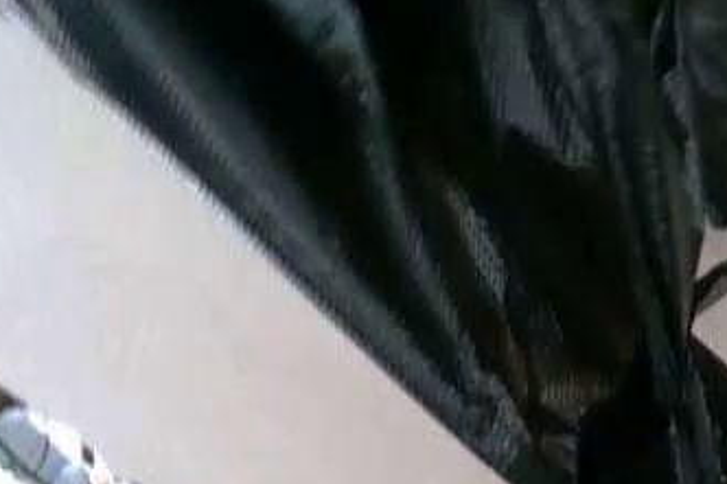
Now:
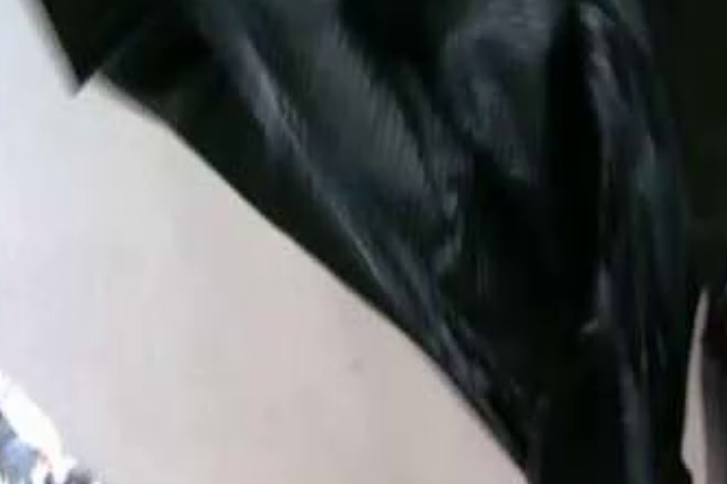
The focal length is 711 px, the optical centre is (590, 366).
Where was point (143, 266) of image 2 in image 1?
[153, 258]
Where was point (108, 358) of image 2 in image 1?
[134, 359]
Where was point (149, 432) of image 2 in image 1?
[185, 426]
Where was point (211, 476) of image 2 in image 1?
[250, 458]
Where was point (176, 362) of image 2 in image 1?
[200, 350]
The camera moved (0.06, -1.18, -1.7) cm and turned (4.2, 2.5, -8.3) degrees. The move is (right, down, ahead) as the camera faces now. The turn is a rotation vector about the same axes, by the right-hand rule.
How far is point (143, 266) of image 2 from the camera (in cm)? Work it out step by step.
In image 1: (153, 258)
Lens distortion: small, but non-square pixels can throw off triangulation
Estimated depth ≈ 45.8 cm
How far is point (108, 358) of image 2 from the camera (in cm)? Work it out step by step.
In image 1: (134, 359)
Lens distortion: small
Corrected for the turn = (134, 359) rotated by (-4.2, -2.5, 8.3) degrees = (92, 342)
Shift in x = 92 - 108 = -16 px
Pixels from centre = 92 - 590 = -498 px
Depth = (focal length × move right - pixels from centre × move ahead) / shift = (711 × 0.06 - (-498) × (-1.7)) / (-16) = (42.66 - 846.6) / (-16) = -803.94 / (-16) = 50.2 cm
